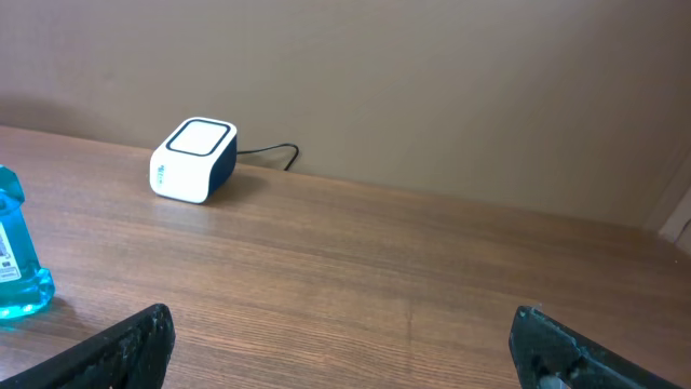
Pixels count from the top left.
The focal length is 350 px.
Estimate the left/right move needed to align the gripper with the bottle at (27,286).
25.8 cm left
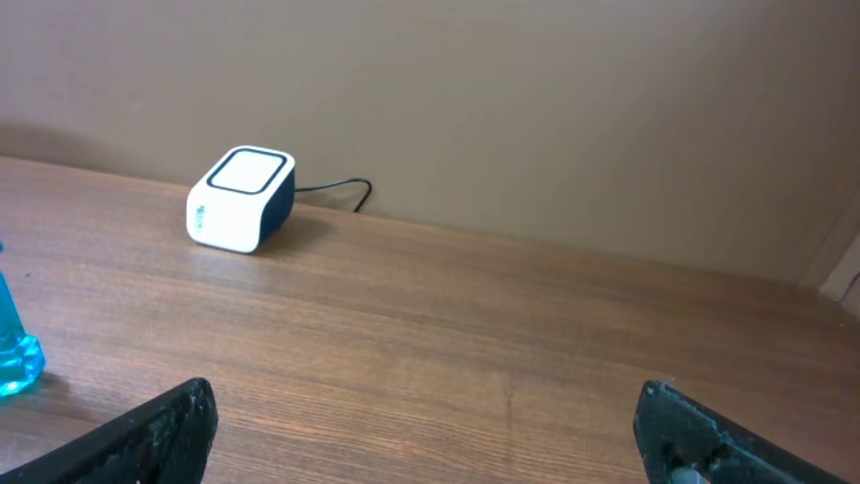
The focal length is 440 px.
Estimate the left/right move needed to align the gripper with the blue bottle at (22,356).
26.6 cm left
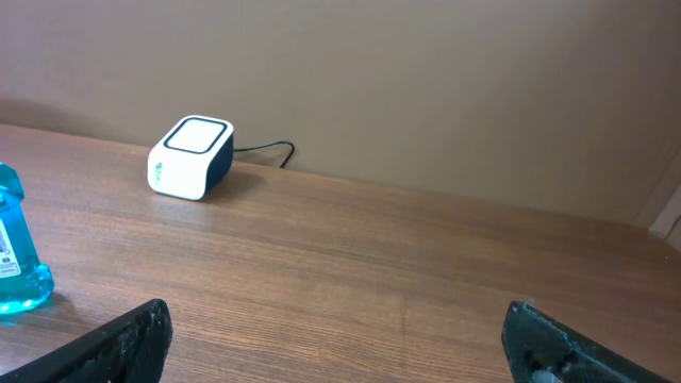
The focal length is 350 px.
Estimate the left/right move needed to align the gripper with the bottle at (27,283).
26.0 cm left
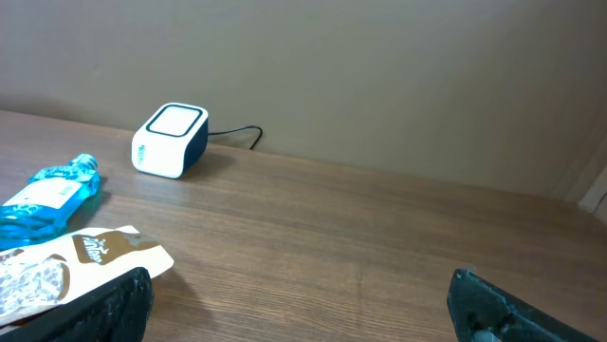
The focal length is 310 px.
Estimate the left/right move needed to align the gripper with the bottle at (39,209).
28.4 cm left
